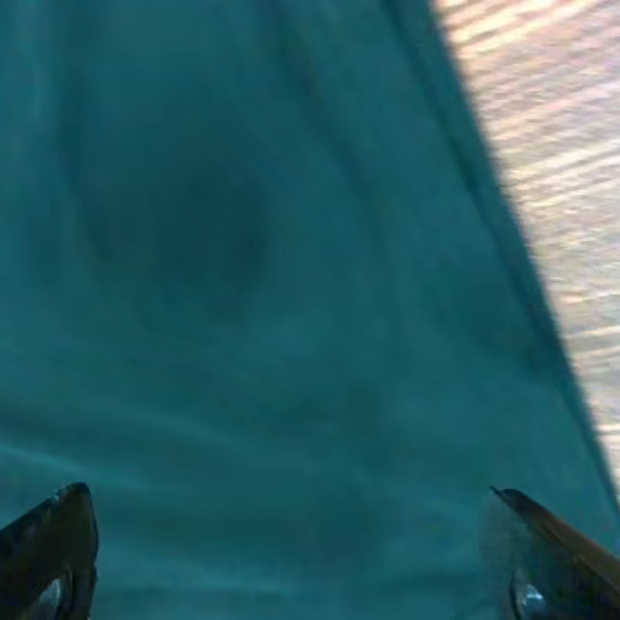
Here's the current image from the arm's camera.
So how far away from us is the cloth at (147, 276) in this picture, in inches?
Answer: 7.1 inches
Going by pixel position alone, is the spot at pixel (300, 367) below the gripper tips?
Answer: no
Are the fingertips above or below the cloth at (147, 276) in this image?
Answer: below
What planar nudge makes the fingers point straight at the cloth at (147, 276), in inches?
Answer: left: 2.0 inches, then up: 0.2 inches
